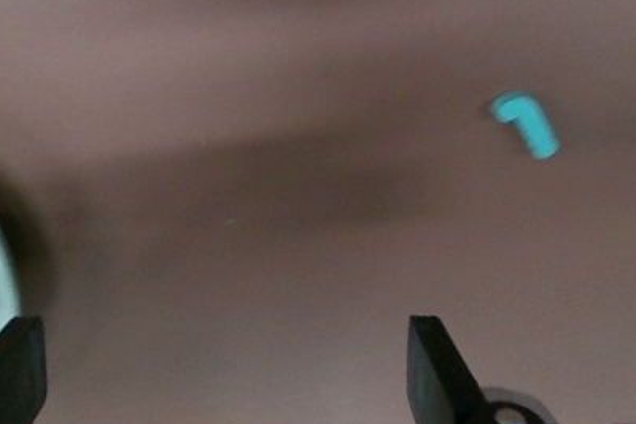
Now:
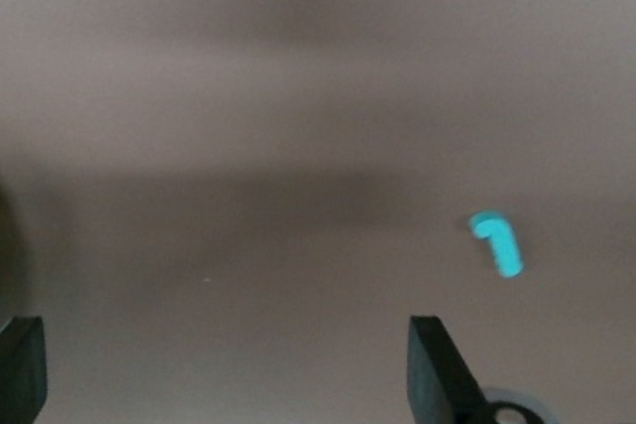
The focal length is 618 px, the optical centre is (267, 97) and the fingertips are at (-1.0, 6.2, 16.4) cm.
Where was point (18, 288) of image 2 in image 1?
[43, 271]
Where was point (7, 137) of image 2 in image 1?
[14, 129]
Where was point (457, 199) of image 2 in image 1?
[474, 86]
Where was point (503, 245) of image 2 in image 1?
[532, 125]
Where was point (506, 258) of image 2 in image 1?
[538, 139]
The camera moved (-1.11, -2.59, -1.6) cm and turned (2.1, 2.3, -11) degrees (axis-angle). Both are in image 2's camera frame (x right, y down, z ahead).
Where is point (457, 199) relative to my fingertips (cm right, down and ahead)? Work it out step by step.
In image 1: (474, 86)
Lens distortion: small
With the camera's turn undone = (474, 86) rotated by (-2.1, -2.3, 11) degrees = (443, 145)
Parallax in y = 145 - 199 = -54 px
Pixels from centre = 145 - 97 = 48 px
Depth = (focal length · move down - pixels from centre · move ahead) / parallax = (618 · (-2.59) - 48 · (-1.6)) / (-54) = (-1600.62 - (-76.8)) / (-54) = -1523.82 / (-54) = 28.2 cm
Right of the camera = (x - centre x) · depth / focal length = (457 - 267) · 28.2 / 618 = 8.7 cm
Down from the camera = (y - centre y) · depth / focal length = (199 - 97) · 28.2 / 618 = 4.7 cm
Offset = (right, down, depth) - fingertips = (8.7, 4.7, 28.2) - (-1.0, 6.2, 16.4) = (9.7, -1.5, 11.8) cm
Is that point where the fingertips would close? no
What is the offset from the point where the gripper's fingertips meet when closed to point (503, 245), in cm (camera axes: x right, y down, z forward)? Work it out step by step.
In image 1: (532, 125)
Lens distortion: small
With the camera's turn undone = (532, 125) rotated by (-2.1, -2.3, 11) degrees = (492, 194)
Parallax in y = 194 - 245 = -51 px
Pixels from centre = 194 - 97 = 97 px
Depth = (focal length · move down - pixels from centre · move ahead) / parallax = (618 · (-2.59) - 97 · (-1.6)) / (-51) = (-1600.62 - (-155.2)) / (-51) = -1445.42 / (-51) = 28.3 cm
Right of the camera = (x - centre x) · depth / focal length = (503 - 267) · 28.3 / 618 = 10.8 cm
Down from the camera = (y - centre y) · depth / focal length = (245 - 97) · 28.3 / 618 = 6.8 cm
Offset = (right, down, depth) - fingertips = (10.8, 6.8, 28.3) - (-1.0, 6.2, 16.4) = (11.8, 0.6, 11.9) cm
Is that point where the fingertips would close? no
